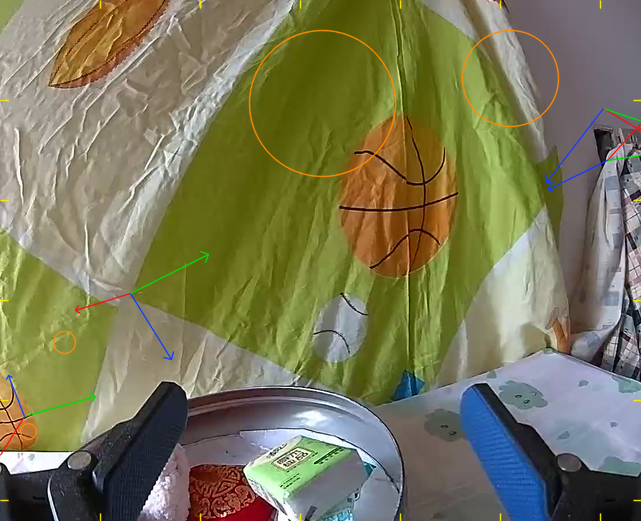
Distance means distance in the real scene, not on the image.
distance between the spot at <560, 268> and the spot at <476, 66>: 253 mm
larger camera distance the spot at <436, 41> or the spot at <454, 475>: the spot at <436, 41>
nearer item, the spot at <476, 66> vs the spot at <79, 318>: the spot at <79, 318>
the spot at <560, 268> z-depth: 346 mm
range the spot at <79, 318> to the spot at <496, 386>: 449 mm
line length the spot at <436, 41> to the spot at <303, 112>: 185 mm
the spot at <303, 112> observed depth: 339 mm
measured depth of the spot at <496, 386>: 342 mm
